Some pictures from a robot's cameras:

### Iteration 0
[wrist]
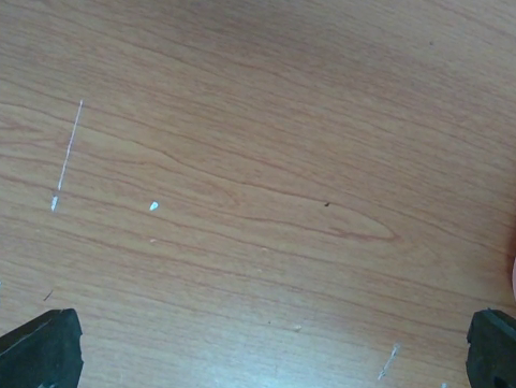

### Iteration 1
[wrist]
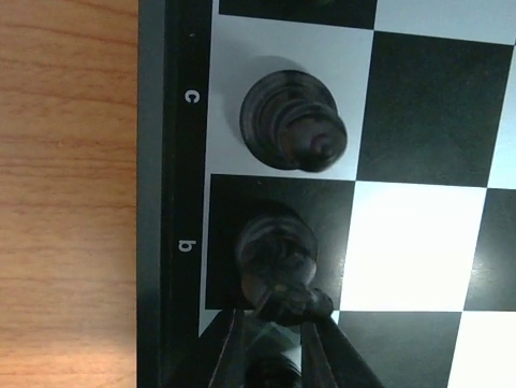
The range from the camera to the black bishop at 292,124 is 5.7 centimeters.
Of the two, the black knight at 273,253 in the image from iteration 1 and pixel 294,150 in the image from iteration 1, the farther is the black knight at 273,253 in the image from iteration 1.
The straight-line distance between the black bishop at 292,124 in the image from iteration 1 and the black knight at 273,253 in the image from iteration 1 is 3.0 centimeters.
